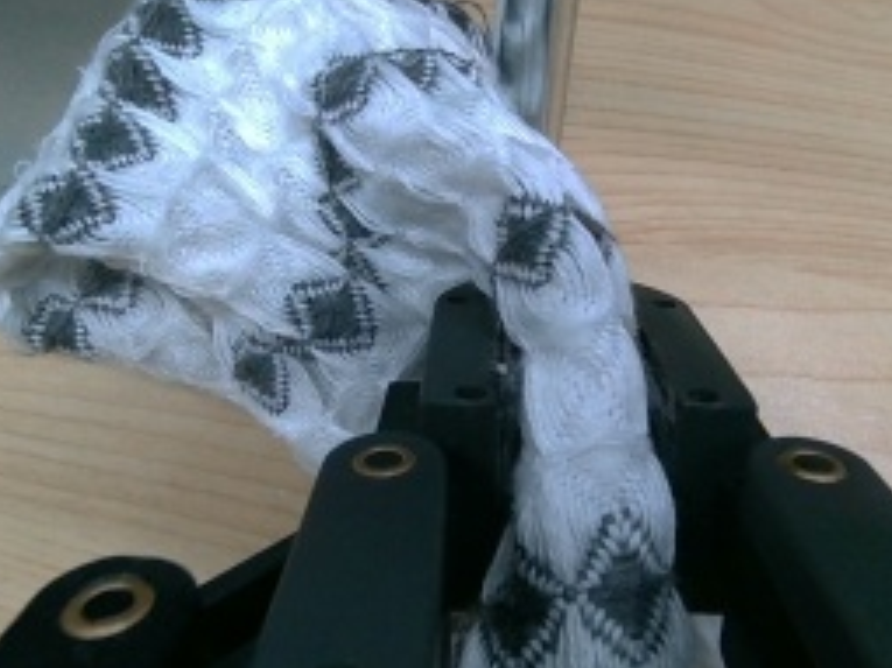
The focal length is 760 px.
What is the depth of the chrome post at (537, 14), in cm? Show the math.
Physical span ~ 1.1 cm
Edges: (493, 10), (576, 19)
Apparent span = sqrt((576 - 493)**2 + (19 - 10)**2) = 83 px
Depth = focal length * physical span / apparent span = 760 * 1.1 / 83 = 10.1 cm
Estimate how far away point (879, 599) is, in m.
0.06
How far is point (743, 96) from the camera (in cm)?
18.8
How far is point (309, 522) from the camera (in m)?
0.06
